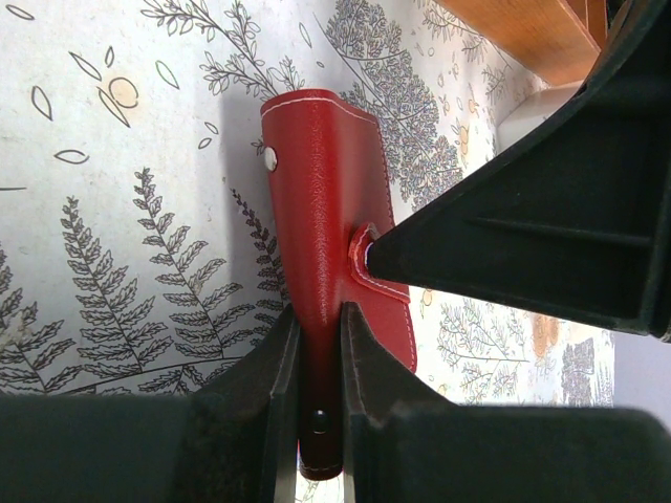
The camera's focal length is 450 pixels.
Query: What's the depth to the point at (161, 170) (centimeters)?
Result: I'd say 11.7 centimeters.
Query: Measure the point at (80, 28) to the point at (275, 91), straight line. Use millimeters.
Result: I get 61 millimeters.
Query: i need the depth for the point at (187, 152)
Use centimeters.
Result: Roughly 12.3 centimeters from the viewpoint.
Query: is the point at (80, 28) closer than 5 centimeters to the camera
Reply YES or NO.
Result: NO
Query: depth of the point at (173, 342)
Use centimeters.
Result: I'd say 11.8 centimeters.
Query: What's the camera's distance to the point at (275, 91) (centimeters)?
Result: Its depth is about 14.9 centimeters.
